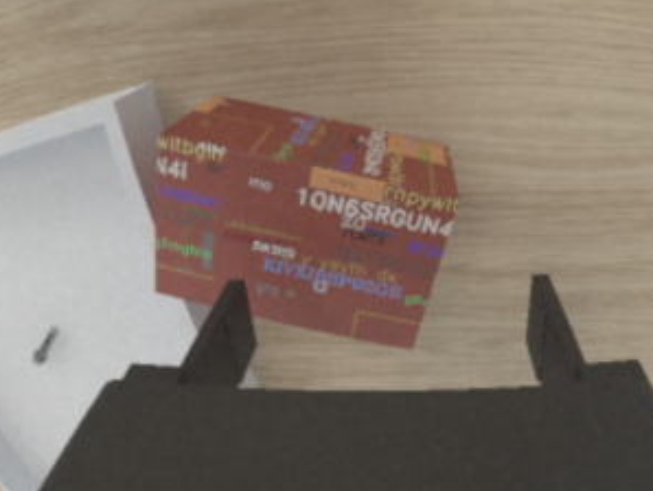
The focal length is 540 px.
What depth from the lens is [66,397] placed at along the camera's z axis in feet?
0.94

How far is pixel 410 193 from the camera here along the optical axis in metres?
0.15

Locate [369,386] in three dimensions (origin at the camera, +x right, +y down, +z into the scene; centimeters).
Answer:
(1.9, 6.8, 25.4)

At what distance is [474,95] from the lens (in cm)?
18.4

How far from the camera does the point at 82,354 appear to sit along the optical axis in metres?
0.27

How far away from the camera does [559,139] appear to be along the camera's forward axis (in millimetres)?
186

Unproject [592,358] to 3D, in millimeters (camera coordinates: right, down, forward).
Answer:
(124, 55, 231)

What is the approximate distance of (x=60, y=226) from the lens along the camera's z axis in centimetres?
23.2

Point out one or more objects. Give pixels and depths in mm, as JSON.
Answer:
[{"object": "tray", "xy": [25, 275], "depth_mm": 249}, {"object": "bolt", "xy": [44, 347], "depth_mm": 262}, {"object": "box", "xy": [303, 218], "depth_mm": 158}]

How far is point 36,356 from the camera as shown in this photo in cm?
26.7

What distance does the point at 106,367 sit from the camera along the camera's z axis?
269 millimetres
